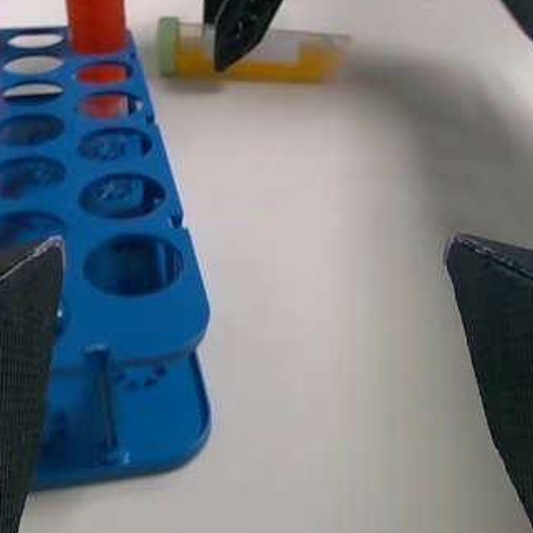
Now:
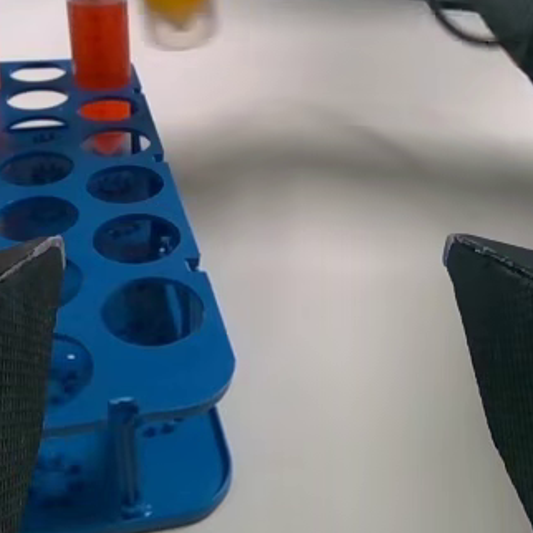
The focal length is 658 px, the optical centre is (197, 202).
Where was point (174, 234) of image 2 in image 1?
[159, 193]
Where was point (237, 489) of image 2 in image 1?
[217, 437]
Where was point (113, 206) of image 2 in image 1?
[101, 165]
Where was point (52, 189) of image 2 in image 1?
[41, 150]
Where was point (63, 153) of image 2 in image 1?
[55, 115]
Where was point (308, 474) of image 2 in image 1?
[287, 426]
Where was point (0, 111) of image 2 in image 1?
out of view
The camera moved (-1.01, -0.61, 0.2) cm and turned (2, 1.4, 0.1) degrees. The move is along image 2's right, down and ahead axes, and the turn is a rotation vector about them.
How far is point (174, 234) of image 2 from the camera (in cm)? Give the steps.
Same point in image 1: (159, 193)
Lens distortion: small
Without the rotation = (159, 193) rotated by (-2, -1.4, -0.1) degrees = (143, 216)
Disparity in x = 143 - 174 = -31 px
Pixels from centre = 143 - 197 = -54 px
Depth = (focal length * move right - pixels from centre * move ahead) / disparity = (658 * (-1.01) - (-54) * 0.2) / (-31) = (-664.58 - (-10.8)) / (-31) = -653.78 / (-31) = 21.1 cm
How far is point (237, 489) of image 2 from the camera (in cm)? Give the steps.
Same point in image 1: (217, 437)
Lens distortion: small
Without the rotation = (217, 437) rotated by (-2, -1.4, -0.1) degrees = (202, 463)
Disparity in x = 202 - 237 = -35 px
Pixels from centre = 202 - 197 = 5 px
Depth = (focal length * move right - pixels from centre * move ahead) / disparity = (658 * (-1.01) - 5 * 0.2) / (-35) = (-664.58 - 1) / (-35) = -665.58 / (-35) = 19.0 cm
